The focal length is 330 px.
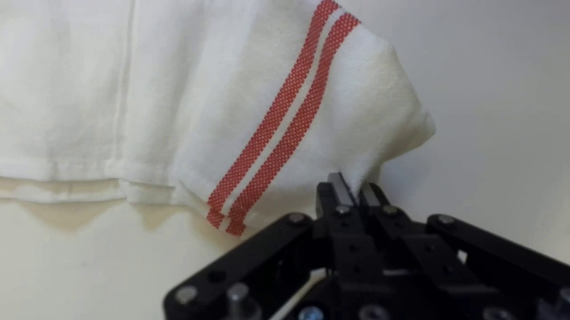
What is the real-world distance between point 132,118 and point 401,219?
17.7cm

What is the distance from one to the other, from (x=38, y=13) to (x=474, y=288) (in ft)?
0.896

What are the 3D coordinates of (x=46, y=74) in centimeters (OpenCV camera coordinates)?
(-15.3, -5.5, 20.8)

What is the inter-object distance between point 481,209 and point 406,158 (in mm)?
73

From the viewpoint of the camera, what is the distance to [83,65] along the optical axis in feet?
0.690

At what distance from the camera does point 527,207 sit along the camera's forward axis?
0.851 ft

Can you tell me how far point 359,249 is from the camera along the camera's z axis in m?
0.098

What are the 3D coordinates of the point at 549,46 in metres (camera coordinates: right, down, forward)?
(0.210, -0.091, 0.261)

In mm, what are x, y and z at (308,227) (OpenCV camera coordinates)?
(8, 25, 120)

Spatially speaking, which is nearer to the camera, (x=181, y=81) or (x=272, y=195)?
(x=272, y=195)

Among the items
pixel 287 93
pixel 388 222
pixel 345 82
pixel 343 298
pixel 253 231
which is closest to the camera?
pixel 343 298

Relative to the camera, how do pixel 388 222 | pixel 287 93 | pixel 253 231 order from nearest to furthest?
pixel 388 222, pixel 287 93, pixel 253 231

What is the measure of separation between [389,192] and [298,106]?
112mm

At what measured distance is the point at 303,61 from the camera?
0.168m

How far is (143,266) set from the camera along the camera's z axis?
21.9 cm

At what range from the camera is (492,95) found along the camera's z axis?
254 mm

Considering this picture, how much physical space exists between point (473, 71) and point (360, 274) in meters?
0.228

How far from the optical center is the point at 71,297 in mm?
213

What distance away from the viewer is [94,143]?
210 mm

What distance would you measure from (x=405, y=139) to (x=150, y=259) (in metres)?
0.178

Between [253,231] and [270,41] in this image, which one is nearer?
[270,41]

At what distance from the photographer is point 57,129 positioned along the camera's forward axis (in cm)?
20.8

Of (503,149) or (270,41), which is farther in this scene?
(503,149)
